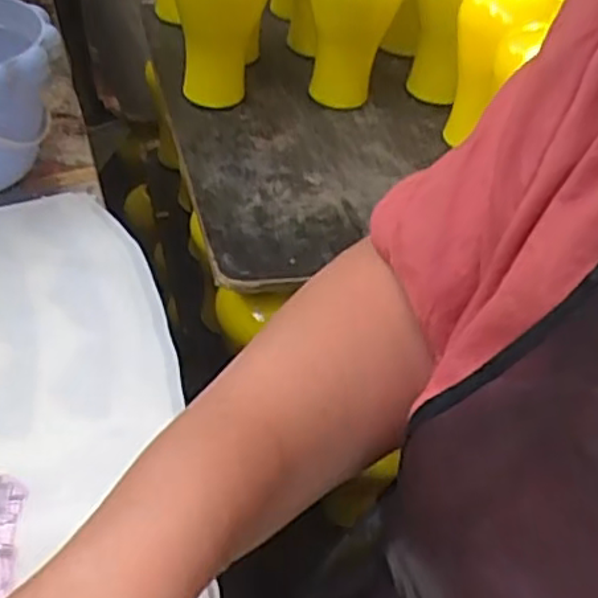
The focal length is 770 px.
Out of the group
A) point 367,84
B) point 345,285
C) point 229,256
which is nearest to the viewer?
point 345,285

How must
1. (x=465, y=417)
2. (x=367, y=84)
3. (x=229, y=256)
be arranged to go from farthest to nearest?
(x=367, y=84) > (x=229, y=256) > (x=465, y=417)

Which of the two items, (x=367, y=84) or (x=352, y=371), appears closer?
(x=352, y=371)

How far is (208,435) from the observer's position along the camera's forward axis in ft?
0.896

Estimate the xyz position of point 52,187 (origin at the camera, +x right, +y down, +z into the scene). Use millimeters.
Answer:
(-195, -89, 595)

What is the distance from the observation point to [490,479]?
0.789ft

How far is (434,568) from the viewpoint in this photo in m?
0.263

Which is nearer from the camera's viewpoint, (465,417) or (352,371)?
(465,417)

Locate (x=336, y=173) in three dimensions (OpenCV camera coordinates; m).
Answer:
(0.039, -0.130, 0.800)

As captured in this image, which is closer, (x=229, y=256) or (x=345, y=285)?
(x=345, y=285)

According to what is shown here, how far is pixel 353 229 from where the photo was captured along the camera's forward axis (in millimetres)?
738

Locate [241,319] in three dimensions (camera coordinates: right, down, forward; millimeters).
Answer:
(-55, 19, 733)

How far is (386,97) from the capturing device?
110.0 cm

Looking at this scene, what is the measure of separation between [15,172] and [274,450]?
0.394 metres

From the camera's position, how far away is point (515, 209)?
26.7cm

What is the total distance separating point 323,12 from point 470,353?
621 millimetres

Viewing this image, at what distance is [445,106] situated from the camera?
945mm

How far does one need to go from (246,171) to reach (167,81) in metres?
0.172

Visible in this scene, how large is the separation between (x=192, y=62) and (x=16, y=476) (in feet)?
2.072

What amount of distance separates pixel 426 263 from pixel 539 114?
0.089 metres

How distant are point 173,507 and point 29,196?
40.6cm

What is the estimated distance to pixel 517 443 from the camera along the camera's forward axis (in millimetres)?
234

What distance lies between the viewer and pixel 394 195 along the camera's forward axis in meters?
0.374
